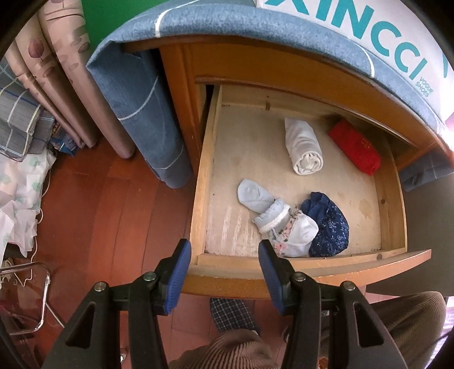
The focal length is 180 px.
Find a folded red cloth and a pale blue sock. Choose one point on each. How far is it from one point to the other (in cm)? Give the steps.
Folded red cloth: at (355, 148), depth ≈ 25.5 cm
Pale blue sock: at (255, 196), depth ≈ 24.9 cm
Gap across the image ≈ 22.3 cm
Depth gap = 25.5 - 24.9 = 0.6 cm
Straight-line distance = √(gap across the image² + depth gap²) = √(22.3² + 0.6²) = 22.3 cm
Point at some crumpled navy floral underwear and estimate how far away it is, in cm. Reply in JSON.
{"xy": [329, 224], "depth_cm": 20.6}
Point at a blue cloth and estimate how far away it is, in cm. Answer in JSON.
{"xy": [136, 85], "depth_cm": 11.3}
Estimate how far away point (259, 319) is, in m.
0.407
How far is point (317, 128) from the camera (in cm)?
29.7
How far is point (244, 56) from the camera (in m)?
0.117
